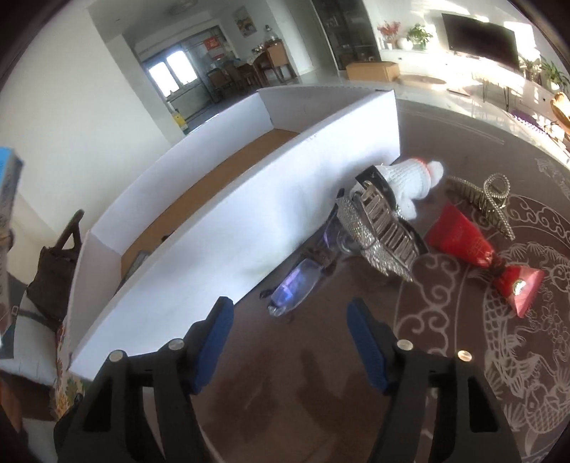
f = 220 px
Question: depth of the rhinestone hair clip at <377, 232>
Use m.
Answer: It's about 0.146 m away.

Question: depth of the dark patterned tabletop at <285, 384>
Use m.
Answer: It's about 0.142 m away.

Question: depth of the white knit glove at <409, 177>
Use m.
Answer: It's about 0.176 m away.

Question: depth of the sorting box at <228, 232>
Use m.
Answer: It's about 0.161 m away.

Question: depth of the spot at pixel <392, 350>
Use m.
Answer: It's about 0.070 m away.

